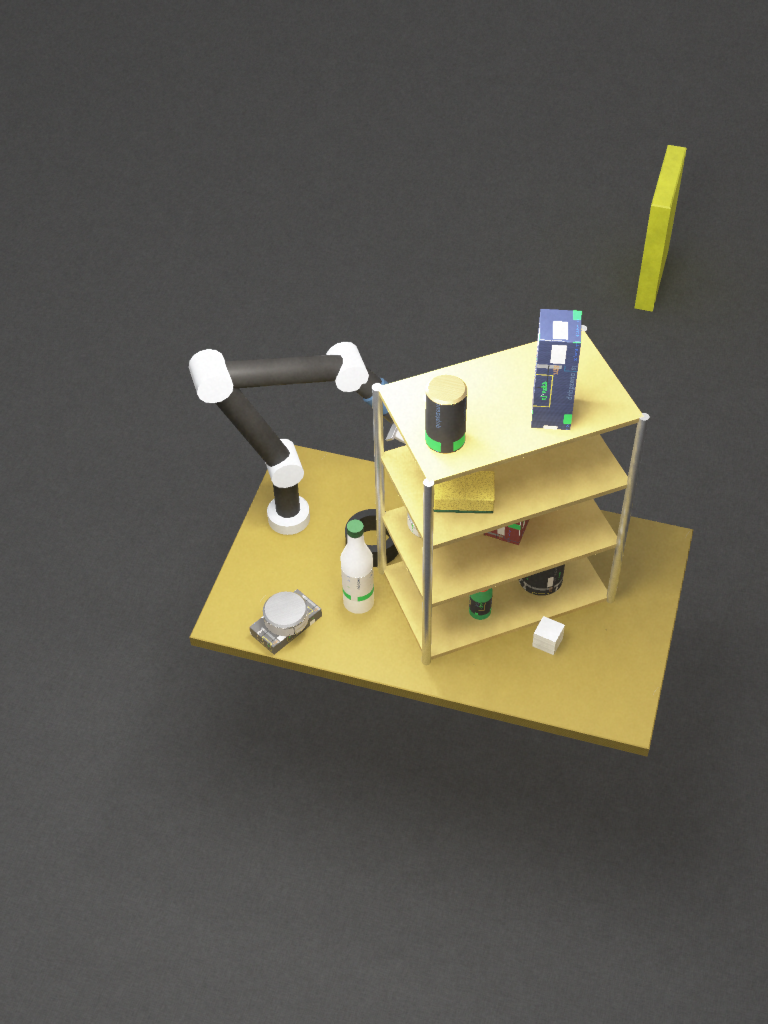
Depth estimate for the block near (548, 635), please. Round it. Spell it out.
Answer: two hundred sixty-one centimetres
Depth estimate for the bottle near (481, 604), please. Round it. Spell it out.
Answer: two hundred sixty-four centimetres
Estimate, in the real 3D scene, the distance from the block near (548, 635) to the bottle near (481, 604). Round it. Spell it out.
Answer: fourteen centimetres
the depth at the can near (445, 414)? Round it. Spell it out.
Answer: two hundred twenty centimetres
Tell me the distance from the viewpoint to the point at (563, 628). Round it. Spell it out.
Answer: two hundred sixty-three centimetres
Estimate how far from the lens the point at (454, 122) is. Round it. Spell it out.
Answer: four hundred eighty-one centimetres
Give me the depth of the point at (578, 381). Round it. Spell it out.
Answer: two hundred thirty-eight centimetres
